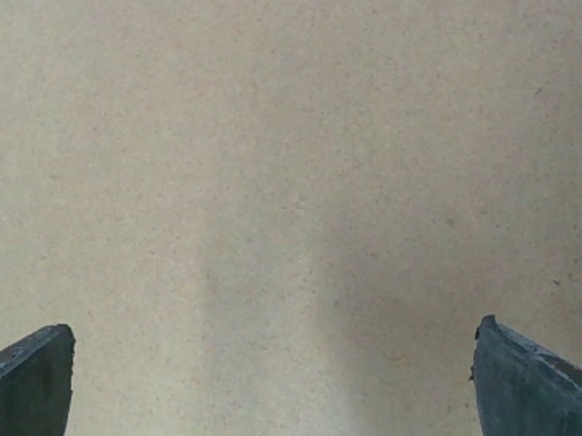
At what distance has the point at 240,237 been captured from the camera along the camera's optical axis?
0.22m

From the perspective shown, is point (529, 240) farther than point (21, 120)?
No

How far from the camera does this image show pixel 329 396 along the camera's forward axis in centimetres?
19.8

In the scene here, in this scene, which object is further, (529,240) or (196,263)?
(196,263)

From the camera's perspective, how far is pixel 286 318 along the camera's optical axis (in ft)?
0.68

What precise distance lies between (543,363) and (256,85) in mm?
135

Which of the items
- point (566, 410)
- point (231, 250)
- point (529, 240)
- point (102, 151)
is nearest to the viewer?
point (566, 410)

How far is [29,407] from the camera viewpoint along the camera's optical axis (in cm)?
11.9

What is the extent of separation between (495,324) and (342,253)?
0.07m

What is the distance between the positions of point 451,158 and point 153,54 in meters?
0.11

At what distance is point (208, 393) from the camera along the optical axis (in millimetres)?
216

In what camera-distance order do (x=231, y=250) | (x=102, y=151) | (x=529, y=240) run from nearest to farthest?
(x=529, y=240) < (x=231, y=250) < (x=102, y=151)

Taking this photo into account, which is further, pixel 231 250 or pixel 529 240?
pixel 231 250

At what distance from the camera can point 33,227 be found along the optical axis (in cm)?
25.6

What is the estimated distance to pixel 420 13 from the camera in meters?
0.20

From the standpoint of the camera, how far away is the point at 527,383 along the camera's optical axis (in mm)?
115

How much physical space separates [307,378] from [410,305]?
1.48 inches

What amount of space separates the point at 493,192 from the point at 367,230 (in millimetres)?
36

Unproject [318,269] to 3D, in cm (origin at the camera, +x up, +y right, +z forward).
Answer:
(-1.5, 0.8, 20.4)

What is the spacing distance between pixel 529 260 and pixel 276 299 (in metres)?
0.07

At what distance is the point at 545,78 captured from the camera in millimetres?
182

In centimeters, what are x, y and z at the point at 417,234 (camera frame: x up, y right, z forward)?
(-0.5, 3.5, 19.2)

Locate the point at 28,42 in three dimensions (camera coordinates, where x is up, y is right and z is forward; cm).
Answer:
(6.6, -10.0, 26.8)
